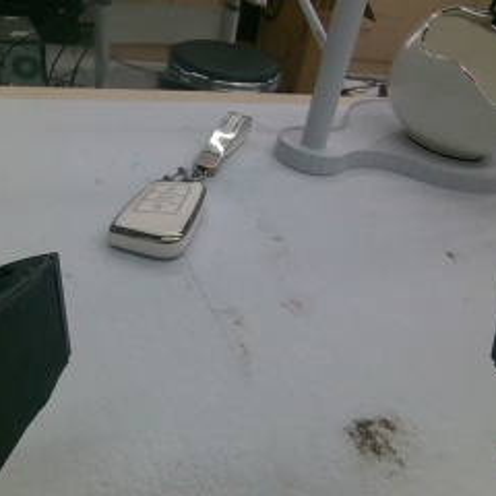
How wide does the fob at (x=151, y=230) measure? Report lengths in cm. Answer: Around 3.9 cm
